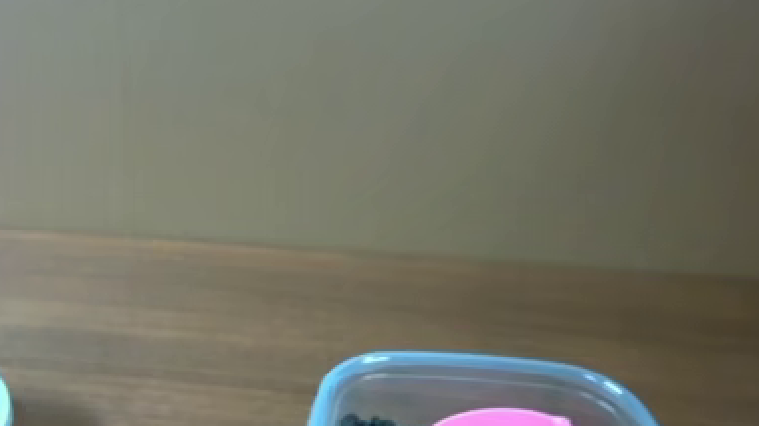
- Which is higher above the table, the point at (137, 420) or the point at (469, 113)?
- The point at (469, 113).
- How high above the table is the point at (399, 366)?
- 7.1 centimeters.
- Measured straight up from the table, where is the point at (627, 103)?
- 15.9 centimeters.
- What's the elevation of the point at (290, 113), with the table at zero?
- 13.1 centimeters.
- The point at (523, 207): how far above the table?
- 5.6 centimeters.
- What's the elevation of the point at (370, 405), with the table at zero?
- 5.1 centimeters.
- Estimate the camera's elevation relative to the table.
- 26.1 centimeters.
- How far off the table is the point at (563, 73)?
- 18.1 centimeters.
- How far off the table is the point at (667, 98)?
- 16.6 centimeters.
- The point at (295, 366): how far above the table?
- 0.0 centimeters.
